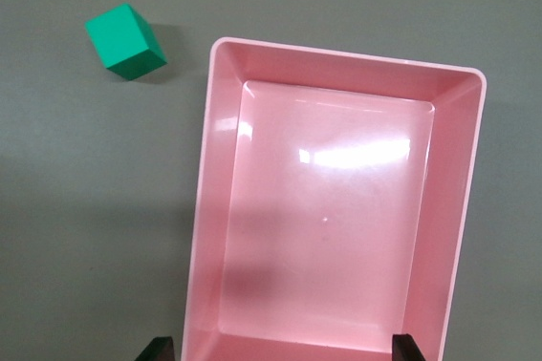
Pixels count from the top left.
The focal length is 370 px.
Question: For a straight-on approach to the green cube, what lateral and vertical repositioning does the gripper need first, in inches?
Answer: left by 6.7, up by 8.0

Question: How far to go forward till I'm level with the pink bin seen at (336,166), in inches? Just the number.
Answer: 10.6

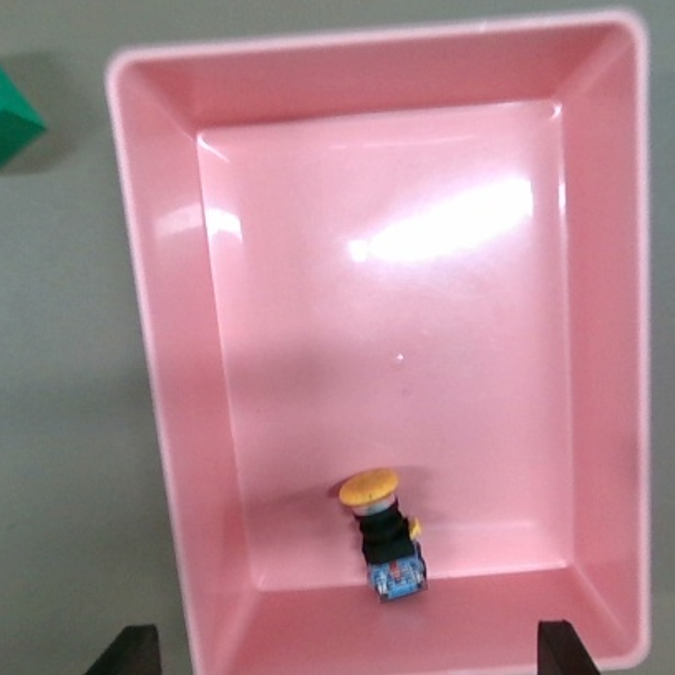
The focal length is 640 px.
Question: For a straight-on approach to the pink bin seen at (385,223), what lateral and vertical repositioning does the gripper need first, in inches?
Answer: right by 0.4, up by 5.5

Question: How far to go forward till I'm level with the pink bin, in inches? Just the number.
Answer: 9.6

